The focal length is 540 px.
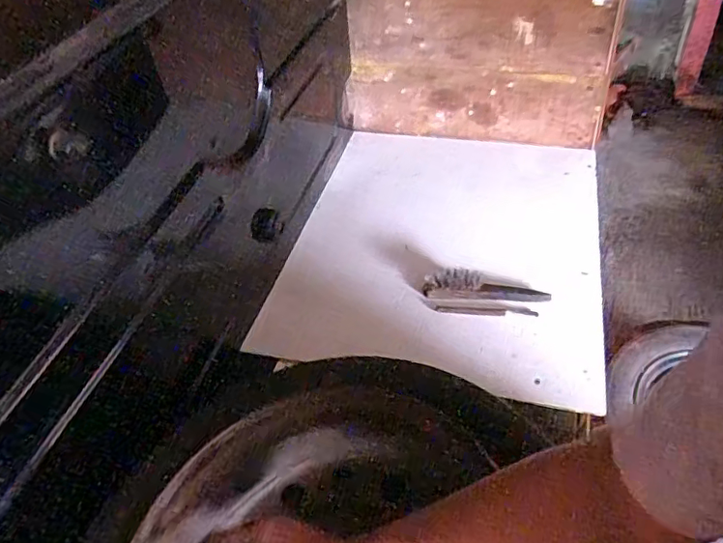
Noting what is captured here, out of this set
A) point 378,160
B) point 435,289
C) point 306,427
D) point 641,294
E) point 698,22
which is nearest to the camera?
point 306,427

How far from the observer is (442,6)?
0.993 m

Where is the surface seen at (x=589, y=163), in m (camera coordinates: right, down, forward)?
(0.474, -0.223, 1.080)

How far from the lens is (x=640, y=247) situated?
174.2 cm

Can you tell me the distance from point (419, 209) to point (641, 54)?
1532mm

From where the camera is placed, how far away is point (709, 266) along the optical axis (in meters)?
1.676

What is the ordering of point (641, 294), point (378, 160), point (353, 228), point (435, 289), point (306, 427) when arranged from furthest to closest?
point (641, 294) > point (378, 160) > point (353, 228) > point (435, 289) > point (306, 427)

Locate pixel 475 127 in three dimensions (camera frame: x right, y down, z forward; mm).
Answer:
(255, -323, 1172)

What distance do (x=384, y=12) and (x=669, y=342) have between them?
93.0 centimetres

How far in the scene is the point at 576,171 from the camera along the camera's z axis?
1.080 meters

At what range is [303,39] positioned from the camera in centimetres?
111.4

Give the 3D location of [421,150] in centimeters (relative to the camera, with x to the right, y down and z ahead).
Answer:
(13.5, -26.8, 116.9)

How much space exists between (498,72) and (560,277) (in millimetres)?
440

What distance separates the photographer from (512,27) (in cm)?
98.4

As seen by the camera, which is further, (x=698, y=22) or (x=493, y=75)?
(x=698, y=22)

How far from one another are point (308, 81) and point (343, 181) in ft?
0.819

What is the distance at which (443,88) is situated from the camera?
3.701 feet

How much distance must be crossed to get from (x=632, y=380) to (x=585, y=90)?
1.968 feet

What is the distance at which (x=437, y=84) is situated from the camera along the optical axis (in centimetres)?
112.5

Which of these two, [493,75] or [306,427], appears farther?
[493,75]

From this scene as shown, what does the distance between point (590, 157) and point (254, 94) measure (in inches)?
27.51

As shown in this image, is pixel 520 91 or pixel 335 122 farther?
pixel 335 122

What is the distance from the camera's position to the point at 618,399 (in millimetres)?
1068
